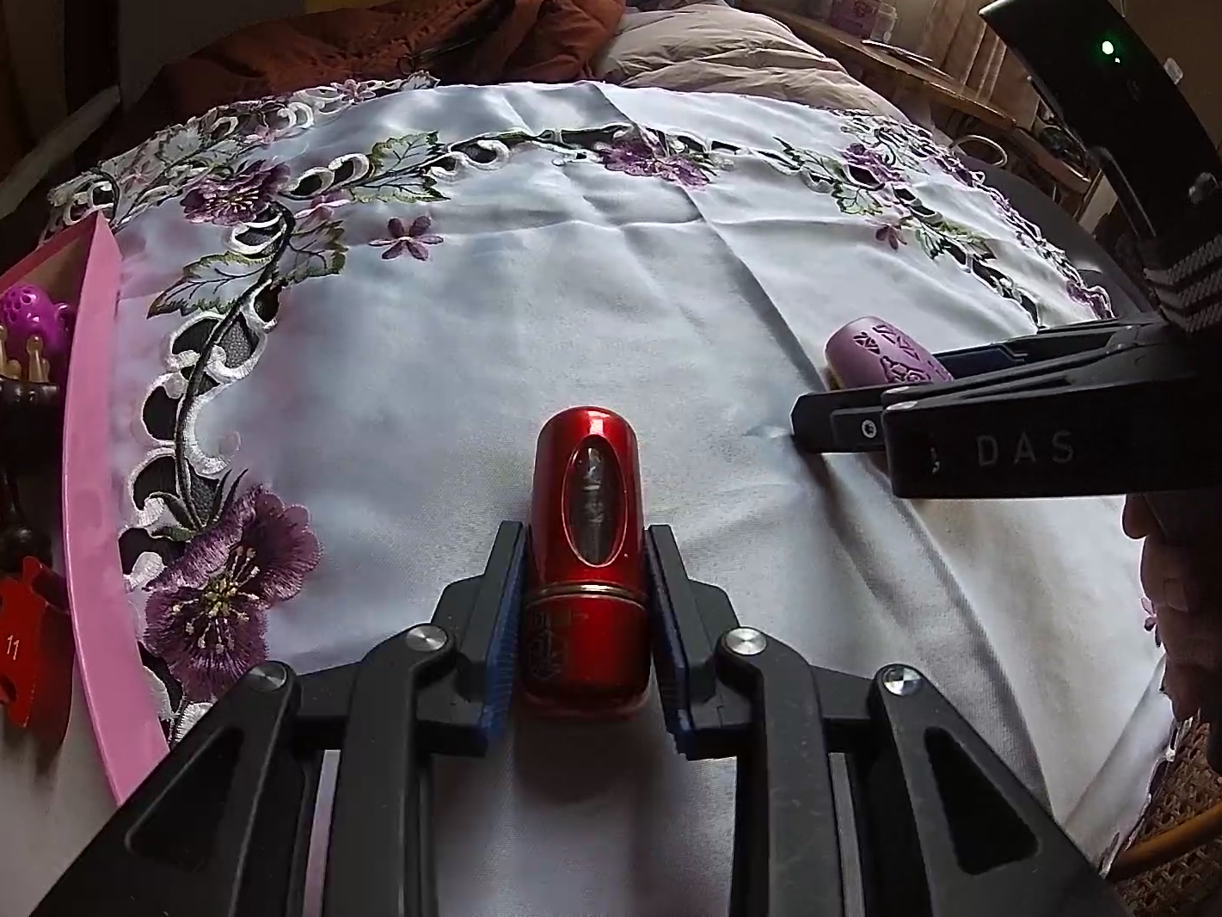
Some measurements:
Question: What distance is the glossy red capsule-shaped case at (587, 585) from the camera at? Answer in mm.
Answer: 94

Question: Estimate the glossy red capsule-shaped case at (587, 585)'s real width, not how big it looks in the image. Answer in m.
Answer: 0.023

